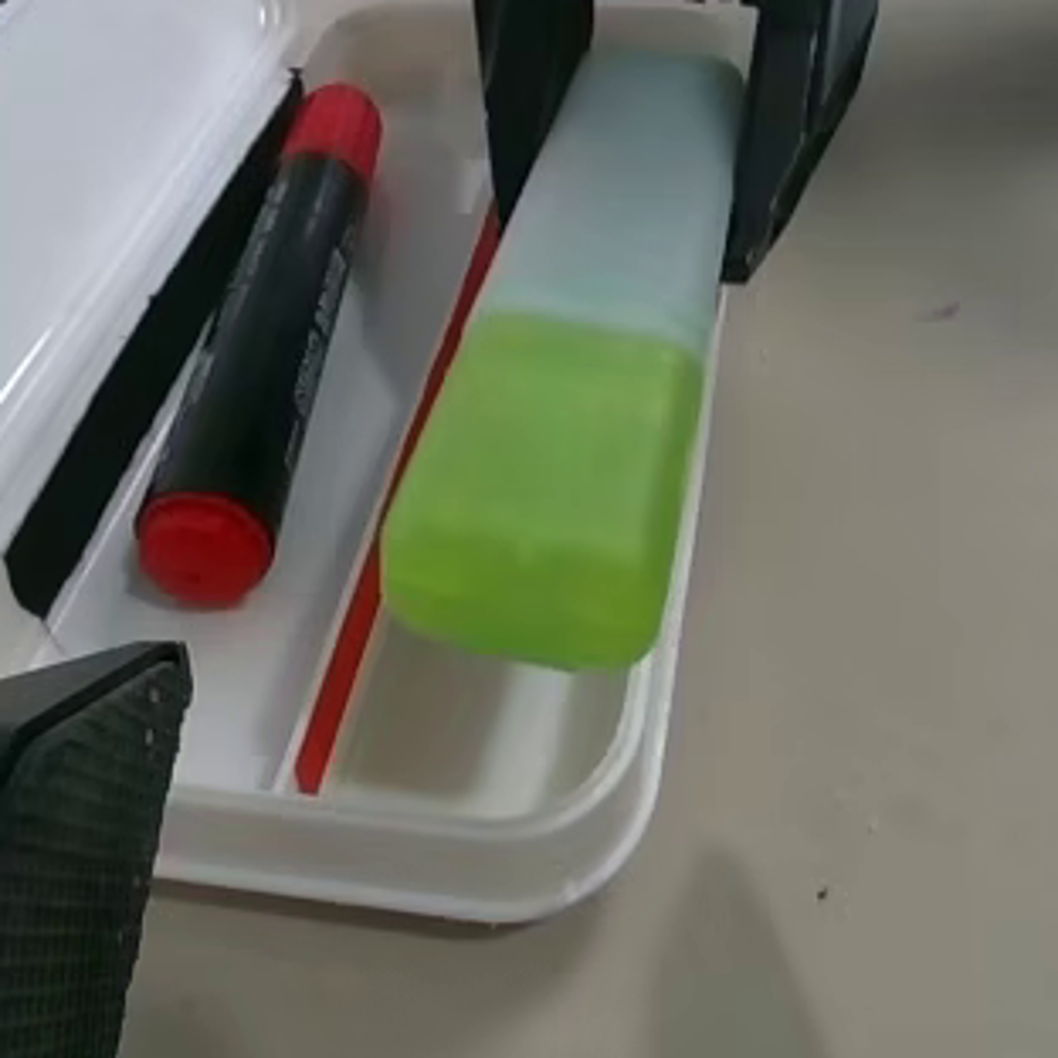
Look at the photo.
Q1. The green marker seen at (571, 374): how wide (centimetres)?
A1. 2.7 centimetres

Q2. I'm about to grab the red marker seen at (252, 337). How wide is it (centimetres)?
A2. 1.7 centimetres

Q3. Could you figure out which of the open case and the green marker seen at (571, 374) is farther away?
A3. The open case

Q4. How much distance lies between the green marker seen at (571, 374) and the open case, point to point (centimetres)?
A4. 5.6 centimetres

